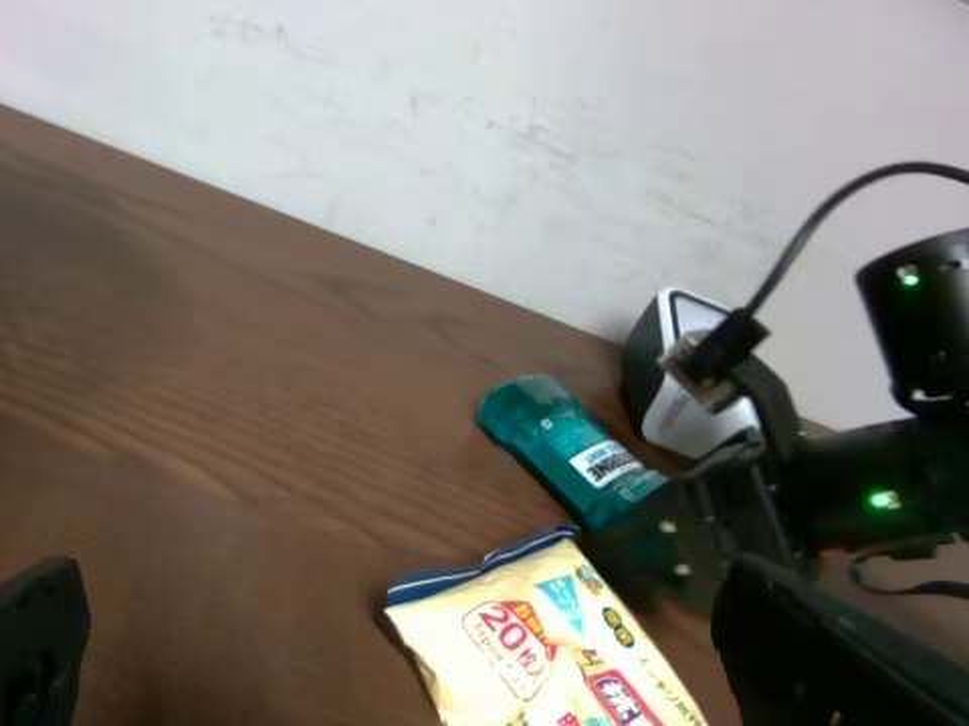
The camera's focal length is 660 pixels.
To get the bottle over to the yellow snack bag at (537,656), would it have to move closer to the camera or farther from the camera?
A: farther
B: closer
B
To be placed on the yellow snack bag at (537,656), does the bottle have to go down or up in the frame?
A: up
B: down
B
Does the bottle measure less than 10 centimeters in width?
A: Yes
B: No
A
